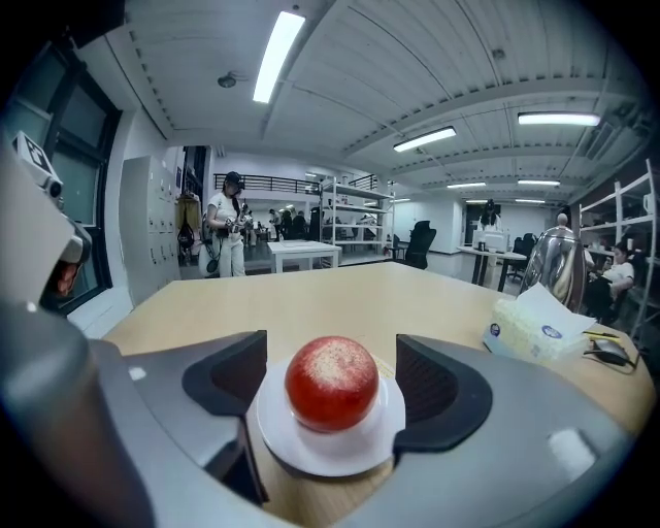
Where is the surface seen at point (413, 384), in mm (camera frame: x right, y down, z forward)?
(34, 51, 49)

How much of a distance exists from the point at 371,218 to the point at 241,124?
138.96 inches

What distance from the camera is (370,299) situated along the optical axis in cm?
38.2

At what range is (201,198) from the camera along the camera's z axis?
5.560 metres

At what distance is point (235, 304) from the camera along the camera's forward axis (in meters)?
0.333

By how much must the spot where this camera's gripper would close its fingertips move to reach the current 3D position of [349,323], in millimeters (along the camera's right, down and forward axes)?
(42, 72, 179)

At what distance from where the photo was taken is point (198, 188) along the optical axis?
497.9cm

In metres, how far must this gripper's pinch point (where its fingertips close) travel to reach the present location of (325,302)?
0.267

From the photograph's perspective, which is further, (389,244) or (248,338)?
(389,244)

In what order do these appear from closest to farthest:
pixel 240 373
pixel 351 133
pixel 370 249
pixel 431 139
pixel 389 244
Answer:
1. pixel 240 373
2. pixel 431 139
3. pixel 351 133
4. pixel 389 244
5. pixel 370 249

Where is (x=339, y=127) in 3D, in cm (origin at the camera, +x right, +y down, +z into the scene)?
(17.2, -249.7, 243.5)

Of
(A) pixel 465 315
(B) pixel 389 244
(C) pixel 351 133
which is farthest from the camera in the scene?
(B) pixel 389 244

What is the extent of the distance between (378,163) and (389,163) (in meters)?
0.299

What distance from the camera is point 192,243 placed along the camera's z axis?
249.1 cm

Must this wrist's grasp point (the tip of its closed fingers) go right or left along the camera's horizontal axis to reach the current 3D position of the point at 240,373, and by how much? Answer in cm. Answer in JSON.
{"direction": "left", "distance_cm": 4.1}

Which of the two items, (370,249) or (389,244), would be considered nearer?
(389,244)

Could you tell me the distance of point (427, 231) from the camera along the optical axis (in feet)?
6.852

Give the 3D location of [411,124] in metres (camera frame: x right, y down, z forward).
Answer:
(1.316, -2.179, 1.876)

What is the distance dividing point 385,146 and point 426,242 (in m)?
2.561

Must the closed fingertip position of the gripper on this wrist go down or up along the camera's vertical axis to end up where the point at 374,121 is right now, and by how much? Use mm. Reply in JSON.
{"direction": "up", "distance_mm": 2481}

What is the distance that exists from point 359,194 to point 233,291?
12.867ft

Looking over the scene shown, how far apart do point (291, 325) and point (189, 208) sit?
12.387 ft

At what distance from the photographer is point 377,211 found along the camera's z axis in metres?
3.792

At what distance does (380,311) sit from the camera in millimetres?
322

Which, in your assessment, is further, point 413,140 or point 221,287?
point 413,140

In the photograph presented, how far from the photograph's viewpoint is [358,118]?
2.115m

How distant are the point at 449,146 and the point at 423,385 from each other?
14.281 ft
